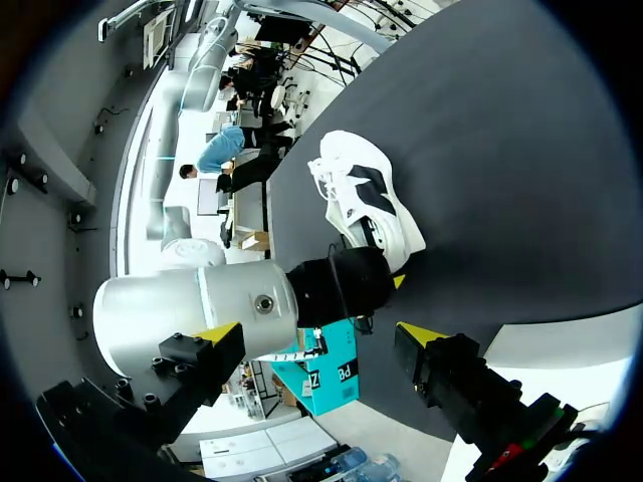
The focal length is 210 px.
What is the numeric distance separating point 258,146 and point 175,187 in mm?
1697

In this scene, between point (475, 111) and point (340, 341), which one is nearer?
point (475, 111)

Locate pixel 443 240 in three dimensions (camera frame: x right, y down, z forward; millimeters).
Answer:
(222, -10, 335)

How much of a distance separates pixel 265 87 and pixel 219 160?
1448 millimetres

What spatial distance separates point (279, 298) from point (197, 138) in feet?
13.337

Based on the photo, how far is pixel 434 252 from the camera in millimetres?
353

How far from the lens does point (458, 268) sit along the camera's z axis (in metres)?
0.309

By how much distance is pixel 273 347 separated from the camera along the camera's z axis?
169mm

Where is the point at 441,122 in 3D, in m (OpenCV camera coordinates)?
(0.230, -0.234, 0.302)

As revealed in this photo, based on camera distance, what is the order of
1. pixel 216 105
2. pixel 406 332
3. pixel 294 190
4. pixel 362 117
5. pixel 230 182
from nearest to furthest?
pixel 406 332 → pixel 362 117 → pixel 294 190 → pixel 230 182 → pixel 216 105

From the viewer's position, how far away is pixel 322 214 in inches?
26.96

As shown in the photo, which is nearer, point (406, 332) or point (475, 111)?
point (406, 332)

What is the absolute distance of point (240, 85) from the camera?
7.397 ft

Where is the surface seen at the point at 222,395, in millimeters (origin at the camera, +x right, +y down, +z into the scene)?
(-1684, 2587, 2725)

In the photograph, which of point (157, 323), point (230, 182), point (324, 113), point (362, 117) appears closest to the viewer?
point (157, 323)

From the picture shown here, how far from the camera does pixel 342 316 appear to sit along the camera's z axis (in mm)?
209

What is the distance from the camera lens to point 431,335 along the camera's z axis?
0.075m

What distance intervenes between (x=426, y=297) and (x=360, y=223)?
20.2 cm

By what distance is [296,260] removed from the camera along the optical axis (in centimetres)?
86.8

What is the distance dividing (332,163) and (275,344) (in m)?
0.288

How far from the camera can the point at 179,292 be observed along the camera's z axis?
0.138 m

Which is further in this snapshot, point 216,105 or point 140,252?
point 216,105

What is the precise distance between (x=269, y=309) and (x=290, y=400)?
355.0 cm
